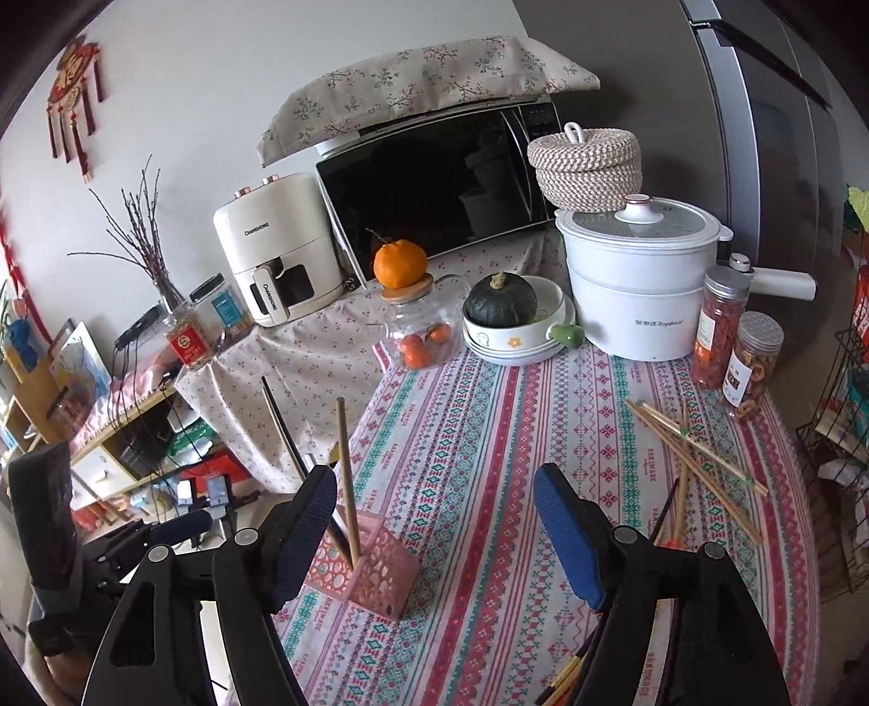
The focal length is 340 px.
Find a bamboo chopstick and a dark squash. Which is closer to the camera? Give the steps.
Bamboo chopstick: pixel (354, 542), depth ≈ 20.9 cm
Dark squash: pixel (502, 300), depth ≈ 43.4 cm
Comparison: 20.9 < 43.4
Closer to the camera: bamboo chopstick
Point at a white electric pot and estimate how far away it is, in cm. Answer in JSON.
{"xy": [638, 263], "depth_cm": 30.1}
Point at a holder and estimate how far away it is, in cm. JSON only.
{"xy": [381, 579], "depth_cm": 23.7}
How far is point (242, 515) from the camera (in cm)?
81.6
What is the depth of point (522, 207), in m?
0.557
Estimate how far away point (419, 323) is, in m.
0.518
